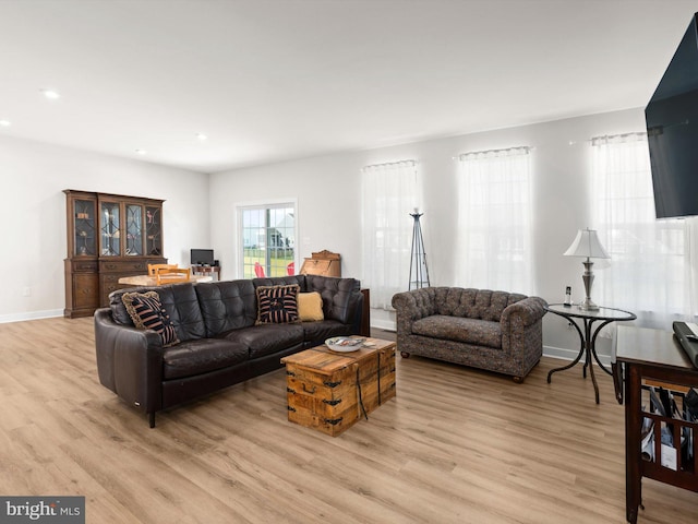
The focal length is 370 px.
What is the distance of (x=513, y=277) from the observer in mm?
4461

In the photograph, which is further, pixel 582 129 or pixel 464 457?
pixel 582 129

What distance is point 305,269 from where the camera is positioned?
20.4 feet

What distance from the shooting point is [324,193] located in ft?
20.3

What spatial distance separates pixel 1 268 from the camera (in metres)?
5.46

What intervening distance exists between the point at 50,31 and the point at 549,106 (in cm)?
438

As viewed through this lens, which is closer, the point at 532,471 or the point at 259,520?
the point at 259,520

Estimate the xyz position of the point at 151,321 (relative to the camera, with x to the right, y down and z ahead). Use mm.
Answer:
(-1518, 456, 2857)

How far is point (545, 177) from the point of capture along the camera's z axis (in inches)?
170

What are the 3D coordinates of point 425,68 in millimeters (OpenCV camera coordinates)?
(644, -1622, 3123)

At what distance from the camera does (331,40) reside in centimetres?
271

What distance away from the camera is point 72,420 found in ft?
8.50

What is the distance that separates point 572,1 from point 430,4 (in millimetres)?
852

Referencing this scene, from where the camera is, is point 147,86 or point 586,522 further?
point 147,86

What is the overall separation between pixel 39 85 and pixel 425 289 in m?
4.41

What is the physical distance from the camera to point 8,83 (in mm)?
3441

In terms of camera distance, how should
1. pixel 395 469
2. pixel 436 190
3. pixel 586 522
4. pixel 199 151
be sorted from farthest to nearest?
pixel 199 151, pixel 436 190, pixel 395 469, pixel 586 522

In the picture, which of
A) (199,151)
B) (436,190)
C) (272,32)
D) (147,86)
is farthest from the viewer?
(199,151)

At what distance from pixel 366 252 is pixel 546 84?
3.12 m

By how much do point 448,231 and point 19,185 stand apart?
6.33m

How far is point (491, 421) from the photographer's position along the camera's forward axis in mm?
2643

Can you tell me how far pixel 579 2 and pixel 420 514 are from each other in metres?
3.00

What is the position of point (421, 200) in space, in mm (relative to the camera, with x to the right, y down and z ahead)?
(1012, -860, 5199)
